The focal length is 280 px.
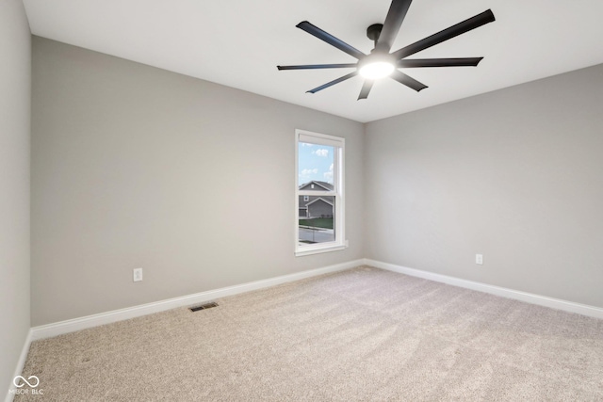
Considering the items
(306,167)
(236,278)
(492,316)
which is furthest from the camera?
(306,167)

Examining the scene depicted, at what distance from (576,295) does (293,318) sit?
2837 mm

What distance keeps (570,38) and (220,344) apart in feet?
12.1

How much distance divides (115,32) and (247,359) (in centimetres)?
269

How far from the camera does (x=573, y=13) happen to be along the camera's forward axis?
6.30 ft

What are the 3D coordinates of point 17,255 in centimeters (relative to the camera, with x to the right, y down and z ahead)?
(-177, 34, 171)

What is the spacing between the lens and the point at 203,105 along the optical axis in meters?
3.02

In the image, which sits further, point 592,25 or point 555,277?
point 555,277

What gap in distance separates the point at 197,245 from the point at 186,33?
1.99 meters

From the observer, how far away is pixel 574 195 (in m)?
2.78

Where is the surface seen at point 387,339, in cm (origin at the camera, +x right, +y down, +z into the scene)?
(69, 112, 222)

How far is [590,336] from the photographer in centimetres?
228

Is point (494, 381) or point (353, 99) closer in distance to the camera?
point (494, 381)

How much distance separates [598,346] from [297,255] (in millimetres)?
2929

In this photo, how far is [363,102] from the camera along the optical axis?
373 cm

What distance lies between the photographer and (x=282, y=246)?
3684 millimetres

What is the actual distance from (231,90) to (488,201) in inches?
133

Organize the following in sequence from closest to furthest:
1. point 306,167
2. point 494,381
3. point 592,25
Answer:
point 494,381, point 592,25, point 306,167

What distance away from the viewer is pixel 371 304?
2.95 m

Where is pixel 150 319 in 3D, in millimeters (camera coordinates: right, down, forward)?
(-1396, 1096, 2543)

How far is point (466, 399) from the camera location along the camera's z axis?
61.3 inches

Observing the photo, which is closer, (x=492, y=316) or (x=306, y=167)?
(x=492, y=316)

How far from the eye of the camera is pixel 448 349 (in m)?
2.08
